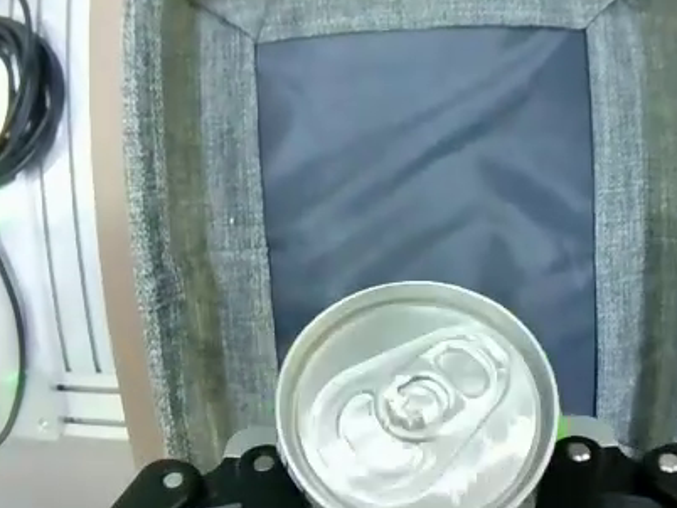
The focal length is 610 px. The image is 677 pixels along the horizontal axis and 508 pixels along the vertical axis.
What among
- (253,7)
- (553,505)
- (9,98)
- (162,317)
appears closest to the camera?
(553,505)

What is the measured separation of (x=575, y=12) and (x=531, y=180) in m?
0.084

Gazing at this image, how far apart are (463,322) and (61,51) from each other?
445mm

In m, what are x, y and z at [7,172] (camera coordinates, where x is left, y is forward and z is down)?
(0.268, 0.437, -0.061)

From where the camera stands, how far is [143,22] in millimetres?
211

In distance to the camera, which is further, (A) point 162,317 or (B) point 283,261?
(B) point 283,261

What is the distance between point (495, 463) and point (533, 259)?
7.61 inches

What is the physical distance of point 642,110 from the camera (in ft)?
0.828

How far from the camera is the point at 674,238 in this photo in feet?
0.777

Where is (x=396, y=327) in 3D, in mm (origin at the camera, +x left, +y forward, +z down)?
(-11, 112, 14)

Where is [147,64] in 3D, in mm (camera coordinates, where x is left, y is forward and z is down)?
(75, 217, -71)

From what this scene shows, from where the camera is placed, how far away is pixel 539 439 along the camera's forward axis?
0.333 feet

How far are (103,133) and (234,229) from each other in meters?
0.091

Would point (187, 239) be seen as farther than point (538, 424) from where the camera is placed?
Yes

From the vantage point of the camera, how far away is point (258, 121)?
0.927ft

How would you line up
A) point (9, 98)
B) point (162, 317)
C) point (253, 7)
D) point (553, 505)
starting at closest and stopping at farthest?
point (553, 505)
point (162, 317)
point (253, 7)
point (9, 98)

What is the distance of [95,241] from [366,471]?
0.408 m

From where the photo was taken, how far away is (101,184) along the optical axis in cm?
30.4

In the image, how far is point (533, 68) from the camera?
0.869ft

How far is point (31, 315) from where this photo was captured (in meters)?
0.466

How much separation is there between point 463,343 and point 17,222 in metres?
0.444

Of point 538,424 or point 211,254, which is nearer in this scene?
point 538,424

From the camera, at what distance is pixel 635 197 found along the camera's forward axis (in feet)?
0.864
